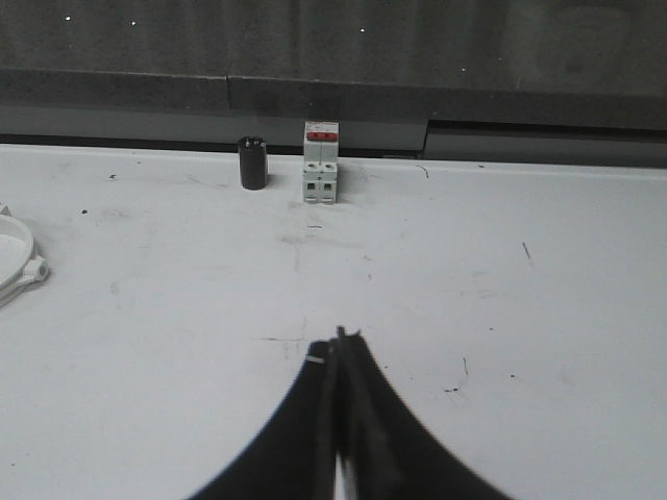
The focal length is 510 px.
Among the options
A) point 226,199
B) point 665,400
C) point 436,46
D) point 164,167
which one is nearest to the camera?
point 665,400

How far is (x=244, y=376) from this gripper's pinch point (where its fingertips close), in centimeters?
28.6

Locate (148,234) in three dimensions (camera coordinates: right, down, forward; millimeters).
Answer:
(-177, -3, 502)

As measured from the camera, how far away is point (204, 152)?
618mm

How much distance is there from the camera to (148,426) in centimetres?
35.2

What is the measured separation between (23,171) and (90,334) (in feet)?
0.88

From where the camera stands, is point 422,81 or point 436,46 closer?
point 422,81

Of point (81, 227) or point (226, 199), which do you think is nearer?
point (81, 227)

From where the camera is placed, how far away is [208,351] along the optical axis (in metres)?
0.40

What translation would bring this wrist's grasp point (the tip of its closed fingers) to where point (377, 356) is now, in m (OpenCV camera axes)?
(0.034, 0.061, 0.287)

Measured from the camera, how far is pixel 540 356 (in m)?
0.41

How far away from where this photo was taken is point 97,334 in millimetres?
409

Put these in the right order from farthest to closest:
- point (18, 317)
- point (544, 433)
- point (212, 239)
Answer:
point (212, 239) → point (18, 317) → point (544, 433)

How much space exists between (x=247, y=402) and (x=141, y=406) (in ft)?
0.24

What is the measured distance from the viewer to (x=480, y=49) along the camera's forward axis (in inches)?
25.20

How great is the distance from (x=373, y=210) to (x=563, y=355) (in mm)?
228

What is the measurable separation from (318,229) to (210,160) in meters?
0.18

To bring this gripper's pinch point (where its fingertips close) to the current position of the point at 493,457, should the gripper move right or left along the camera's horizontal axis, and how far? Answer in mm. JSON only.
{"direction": "right", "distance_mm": 106}

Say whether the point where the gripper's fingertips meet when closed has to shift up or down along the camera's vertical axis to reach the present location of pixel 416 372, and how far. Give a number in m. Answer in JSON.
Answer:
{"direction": "down", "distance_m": 0.071}

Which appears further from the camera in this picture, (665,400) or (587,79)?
(587,79)

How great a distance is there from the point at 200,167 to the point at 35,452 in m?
0.34

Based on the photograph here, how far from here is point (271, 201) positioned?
21.67 inches

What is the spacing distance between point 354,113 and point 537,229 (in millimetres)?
232

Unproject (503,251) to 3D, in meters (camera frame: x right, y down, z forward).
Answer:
(0.170, 0.013, 0.504)

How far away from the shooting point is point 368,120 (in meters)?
0.60

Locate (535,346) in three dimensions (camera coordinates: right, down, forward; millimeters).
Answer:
(166, 88, 417)

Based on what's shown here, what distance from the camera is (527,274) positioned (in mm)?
481
